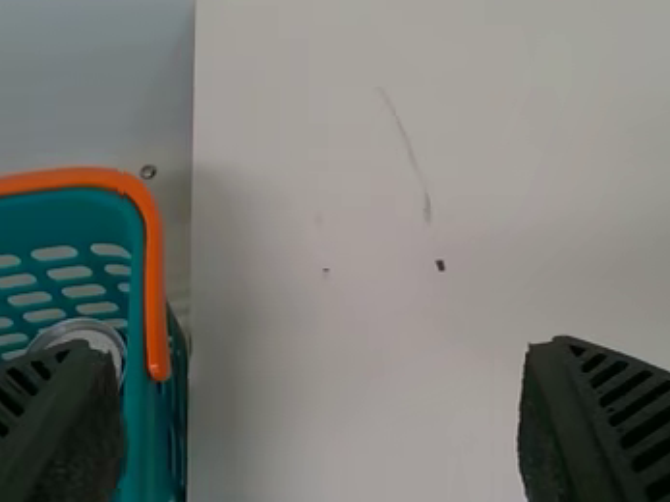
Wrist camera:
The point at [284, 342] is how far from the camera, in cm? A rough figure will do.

Roughly 37 cm

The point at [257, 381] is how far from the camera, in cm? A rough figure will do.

Roughly 36 cm

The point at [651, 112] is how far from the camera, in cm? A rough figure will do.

Roughly 40 cm

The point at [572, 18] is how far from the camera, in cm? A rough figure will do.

Roughly 44 cm

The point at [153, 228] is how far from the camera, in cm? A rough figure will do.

Roughly 34 cm

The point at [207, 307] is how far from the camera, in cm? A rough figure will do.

Roughly 38 cm

